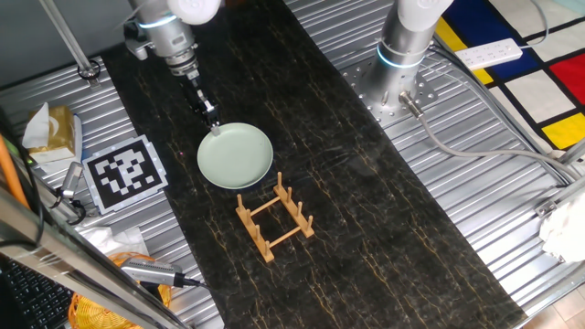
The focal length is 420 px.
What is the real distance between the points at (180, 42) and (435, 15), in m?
0.563
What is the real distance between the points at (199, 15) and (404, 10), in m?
0.444
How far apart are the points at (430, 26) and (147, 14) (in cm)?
62.1
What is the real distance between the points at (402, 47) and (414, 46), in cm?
2.8
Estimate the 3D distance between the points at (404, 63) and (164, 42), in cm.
58.1
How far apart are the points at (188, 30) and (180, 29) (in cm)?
2.6
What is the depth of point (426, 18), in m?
0.932
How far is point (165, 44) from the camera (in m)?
0.919
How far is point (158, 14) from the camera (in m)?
0.877
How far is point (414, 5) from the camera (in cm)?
89.9
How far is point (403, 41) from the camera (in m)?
1.003
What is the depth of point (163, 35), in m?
0.906
